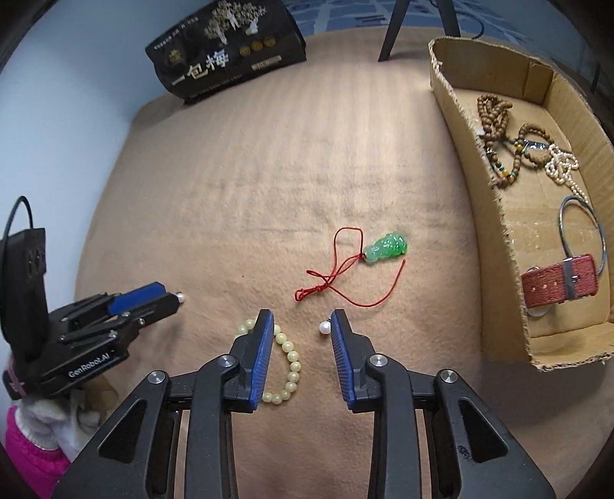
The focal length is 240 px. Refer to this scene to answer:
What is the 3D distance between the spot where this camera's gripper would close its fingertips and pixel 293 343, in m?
0.031

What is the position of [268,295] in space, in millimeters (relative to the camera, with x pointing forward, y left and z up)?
(166, 24, -29)

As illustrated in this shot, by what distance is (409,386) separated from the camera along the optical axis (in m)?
0.061

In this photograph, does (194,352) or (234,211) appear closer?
(194,352)

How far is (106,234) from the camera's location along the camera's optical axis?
301 millimetres

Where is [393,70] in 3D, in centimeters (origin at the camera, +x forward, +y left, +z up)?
(19.7, -10.6, 21.5)

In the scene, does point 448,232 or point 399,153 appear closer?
point 448,232

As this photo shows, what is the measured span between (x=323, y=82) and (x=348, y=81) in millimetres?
30

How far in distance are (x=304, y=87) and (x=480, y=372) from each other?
320mm

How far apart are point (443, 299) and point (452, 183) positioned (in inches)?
3.34

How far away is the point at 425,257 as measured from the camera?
0.447ft

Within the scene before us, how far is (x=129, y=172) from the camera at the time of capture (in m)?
0.333

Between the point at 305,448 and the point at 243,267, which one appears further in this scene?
the point at 243,267

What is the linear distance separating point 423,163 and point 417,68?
15.9 cm

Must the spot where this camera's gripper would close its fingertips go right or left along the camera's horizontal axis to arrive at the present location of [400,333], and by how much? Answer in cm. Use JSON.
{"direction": "right", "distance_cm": 5.8}

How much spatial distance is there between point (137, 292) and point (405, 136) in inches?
10.56

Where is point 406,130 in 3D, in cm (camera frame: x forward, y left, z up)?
(16.8, -8.9, 10.7)

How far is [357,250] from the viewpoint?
154 mm

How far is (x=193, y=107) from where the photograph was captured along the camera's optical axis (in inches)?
12.53

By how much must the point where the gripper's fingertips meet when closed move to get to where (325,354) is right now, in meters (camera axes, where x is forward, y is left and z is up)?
(0.012, -0.014, -0.027)

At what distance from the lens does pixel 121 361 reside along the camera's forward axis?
10.5 cm

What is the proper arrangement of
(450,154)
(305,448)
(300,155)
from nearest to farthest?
(305,448) < (450,154) < (300,155)

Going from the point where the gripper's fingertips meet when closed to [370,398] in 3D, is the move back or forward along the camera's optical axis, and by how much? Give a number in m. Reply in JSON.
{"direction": "back", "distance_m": 0.066}

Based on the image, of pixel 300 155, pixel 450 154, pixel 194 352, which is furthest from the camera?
pixel 300 155

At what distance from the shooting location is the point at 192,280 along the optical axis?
19.8 centimetres

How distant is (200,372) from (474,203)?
0.171 meters

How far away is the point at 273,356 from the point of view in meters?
0.152
